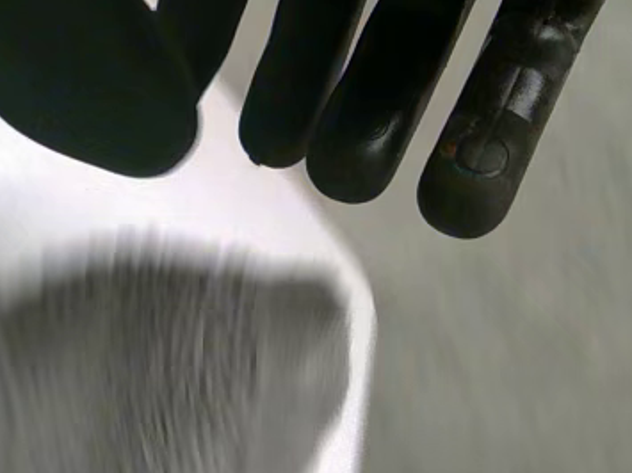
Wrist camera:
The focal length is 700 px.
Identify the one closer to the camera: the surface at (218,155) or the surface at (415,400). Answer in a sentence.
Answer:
Of the surface at (218,155) and the surface at (415,400), the lower depth value goes to the surface at (218,155).
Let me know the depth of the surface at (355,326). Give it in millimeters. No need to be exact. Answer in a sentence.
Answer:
Measured from the camera, the surface at (355,326) is 616 millimeters away.
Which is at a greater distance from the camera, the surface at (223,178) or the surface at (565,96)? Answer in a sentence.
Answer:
Of the surface at (223,178) and the surface at (565,96), the camera is farther from the surface at (565,96).
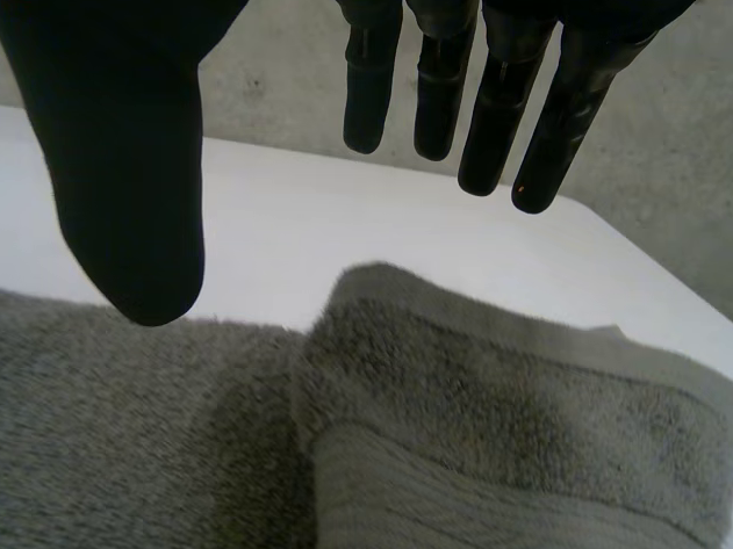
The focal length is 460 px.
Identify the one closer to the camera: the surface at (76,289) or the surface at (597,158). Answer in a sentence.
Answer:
Of the surface at (76,289) and the surface at (597,158), the lower depth value goes to the surface at (76,289).
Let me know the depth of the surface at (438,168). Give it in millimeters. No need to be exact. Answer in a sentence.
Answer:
Measured from the camera, the surface at (438,168) is 618 millimeters away.
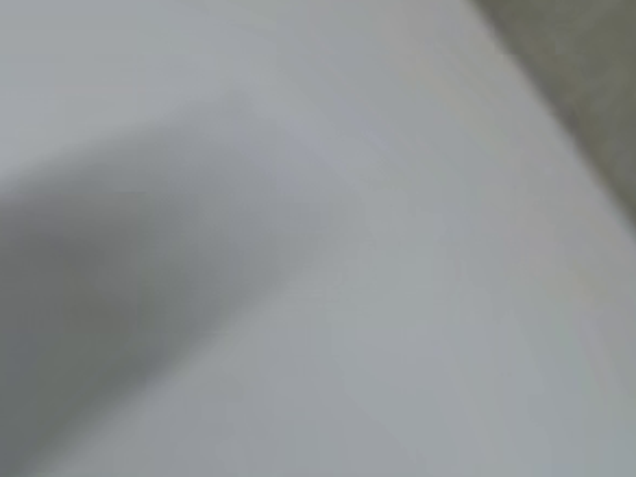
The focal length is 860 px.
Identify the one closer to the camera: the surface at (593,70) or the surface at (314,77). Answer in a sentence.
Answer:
Of the surface at (593,70) and the surface at (314,77), the lower depth value goes to the surface at (314,77).
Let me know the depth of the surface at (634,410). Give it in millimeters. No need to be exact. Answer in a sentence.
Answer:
Measured from the camera, the surface at (634,410) is 579 millimeters away.
